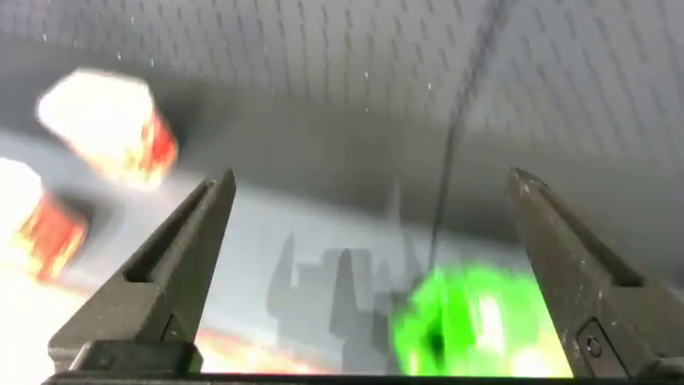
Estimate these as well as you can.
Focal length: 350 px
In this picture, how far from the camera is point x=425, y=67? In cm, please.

36.7 cm.

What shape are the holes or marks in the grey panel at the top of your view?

Small, narrow slots

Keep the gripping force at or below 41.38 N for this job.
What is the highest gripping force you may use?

41.38 N

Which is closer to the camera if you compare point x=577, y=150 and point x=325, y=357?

Point x=325, y=357.

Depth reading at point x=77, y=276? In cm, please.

31.0 cm.

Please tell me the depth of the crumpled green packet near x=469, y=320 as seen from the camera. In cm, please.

18.4 cm.

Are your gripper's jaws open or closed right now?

Open

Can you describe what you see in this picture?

Between two dark gripper fingers is a blurry view of a grey shelf-like surface with a perforated panel, a shiny bright green item at the bottom, and white-and-red items on the left.

